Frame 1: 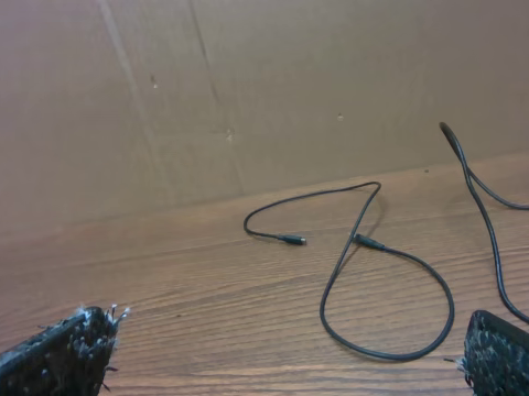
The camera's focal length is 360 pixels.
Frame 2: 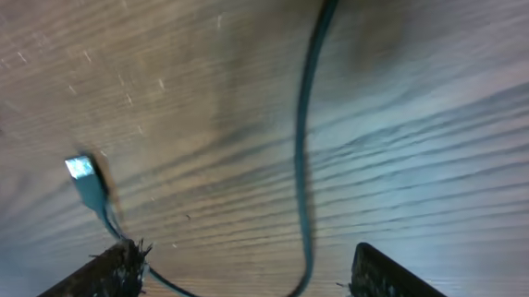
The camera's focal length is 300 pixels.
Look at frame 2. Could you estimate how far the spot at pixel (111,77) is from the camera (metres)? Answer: 0.144 meters
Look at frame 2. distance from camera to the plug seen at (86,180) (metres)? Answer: 0.188 meters
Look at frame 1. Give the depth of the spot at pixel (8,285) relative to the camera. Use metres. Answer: 0.576 meters
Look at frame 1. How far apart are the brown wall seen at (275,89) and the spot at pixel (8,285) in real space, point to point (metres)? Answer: 0.514 meters
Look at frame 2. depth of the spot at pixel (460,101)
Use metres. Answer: 0.116 meters
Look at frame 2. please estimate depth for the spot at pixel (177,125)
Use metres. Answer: 0.151 meters
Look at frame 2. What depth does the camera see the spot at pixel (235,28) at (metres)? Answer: 0.118 meters
